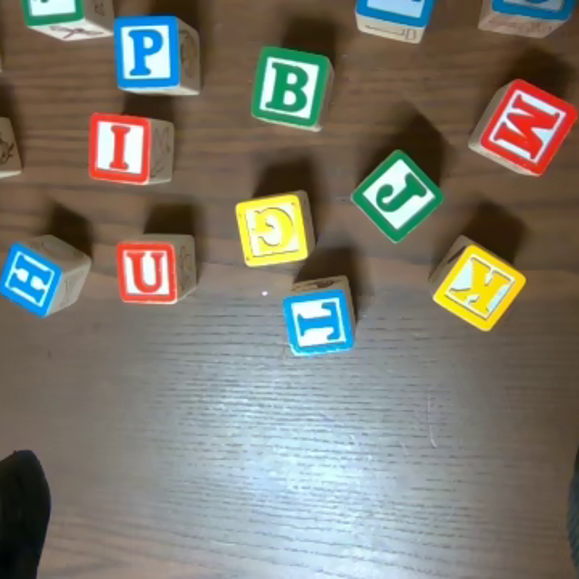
[request] Does a tool sliding straight from the blue-framed block near x=31, y=275 to the green-faced cube near x=396, y=195 move toward the image's right edge?
[reply] yes
[request] Told to pick the object farther left in the photo, which should the robot choose: the blue-framed block near x=31, y=275 or the yellow block near x=481, y=287?
[reply] the blue-framed block
